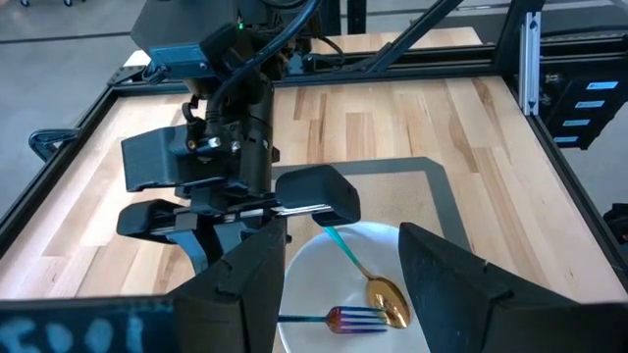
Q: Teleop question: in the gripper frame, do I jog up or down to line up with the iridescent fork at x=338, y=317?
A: It's down in the gripper's frame.
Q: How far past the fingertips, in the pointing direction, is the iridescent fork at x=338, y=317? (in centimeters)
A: Estimated 12.8 cm.
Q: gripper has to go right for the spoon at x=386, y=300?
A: yes
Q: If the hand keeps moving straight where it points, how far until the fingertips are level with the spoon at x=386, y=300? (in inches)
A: 5.8 in forward.
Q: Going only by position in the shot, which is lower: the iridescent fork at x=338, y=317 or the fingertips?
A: In the shot, the iridescent fork at x=338, y=317 appears lower than the fingertips.
